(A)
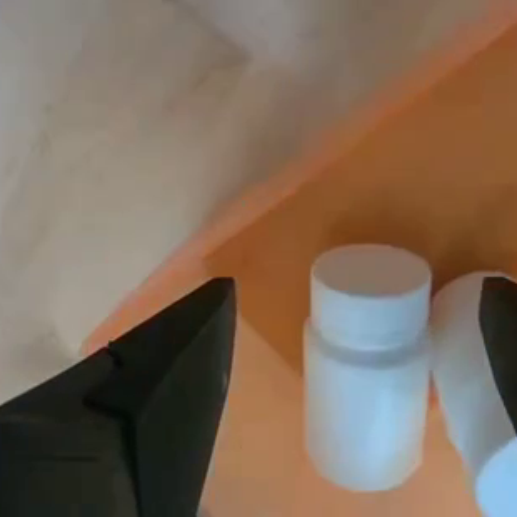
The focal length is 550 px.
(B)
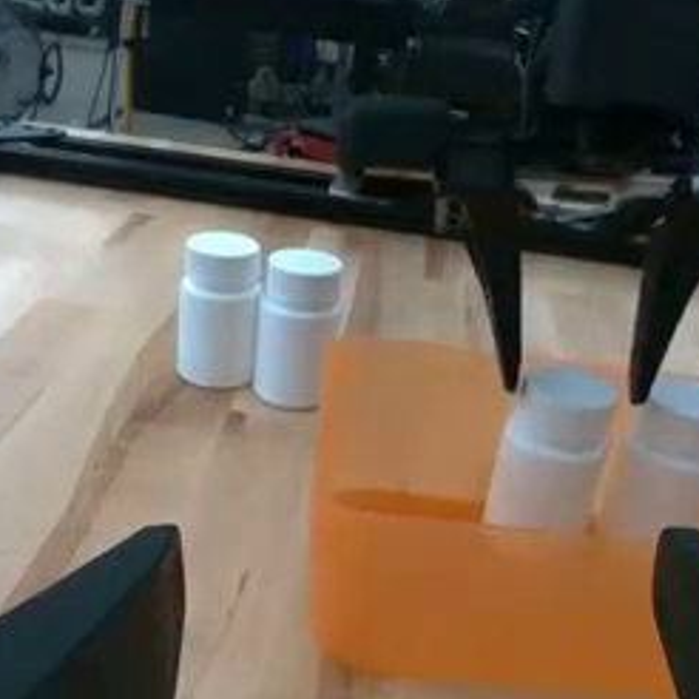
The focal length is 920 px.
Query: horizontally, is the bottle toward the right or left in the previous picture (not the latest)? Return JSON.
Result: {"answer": "right"}
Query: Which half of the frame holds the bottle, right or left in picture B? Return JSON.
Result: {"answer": "left"}
